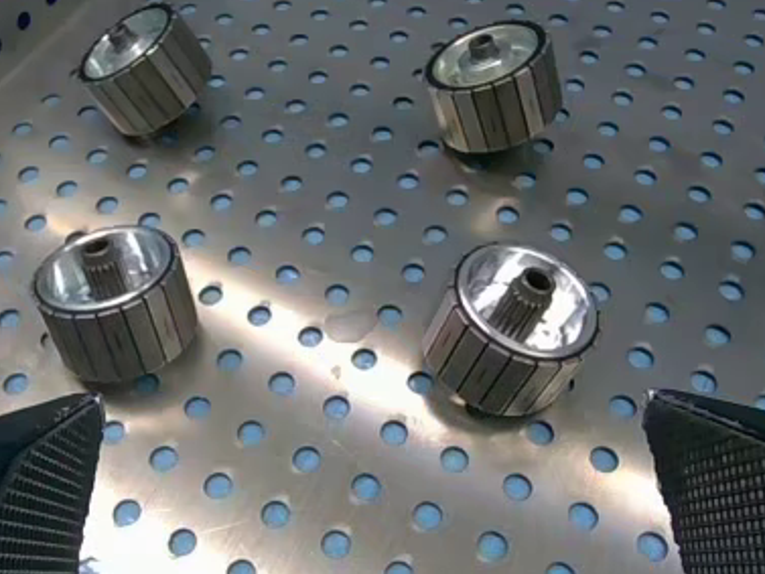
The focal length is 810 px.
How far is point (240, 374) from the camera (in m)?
0.219
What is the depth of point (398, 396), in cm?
21.2
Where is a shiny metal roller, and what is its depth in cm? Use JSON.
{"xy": [492, 78], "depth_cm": 23.4}
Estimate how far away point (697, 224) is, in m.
0.239
